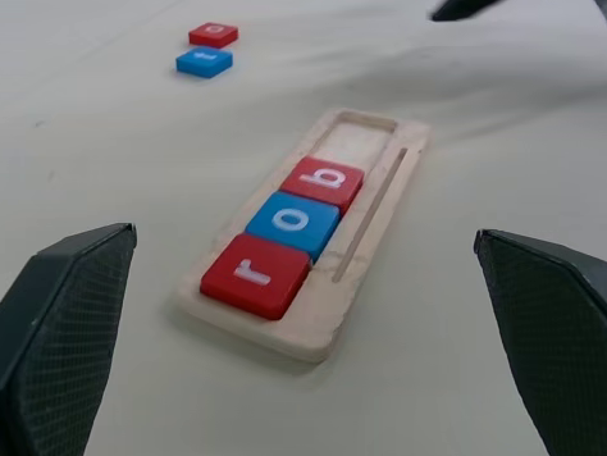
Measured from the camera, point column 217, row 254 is 0.182 metres away.
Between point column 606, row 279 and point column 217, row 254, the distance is 0.131 metres.
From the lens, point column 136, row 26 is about 0.413 metres away.
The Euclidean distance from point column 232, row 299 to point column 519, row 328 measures 0.094 metres.
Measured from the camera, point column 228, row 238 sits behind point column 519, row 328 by 0.101 metres.
